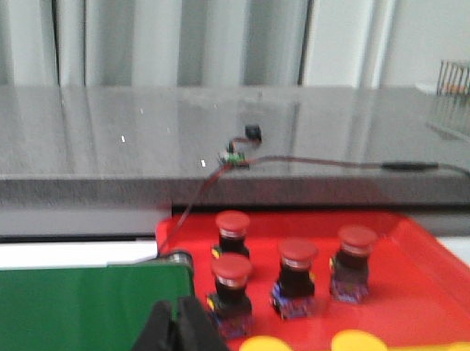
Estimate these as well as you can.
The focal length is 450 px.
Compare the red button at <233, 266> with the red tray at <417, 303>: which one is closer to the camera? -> The closer one is the red button.
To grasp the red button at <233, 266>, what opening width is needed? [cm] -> That'd be about 3.5 cm.
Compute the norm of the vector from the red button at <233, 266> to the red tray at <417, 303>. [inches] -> They're about 8.8 in apart.
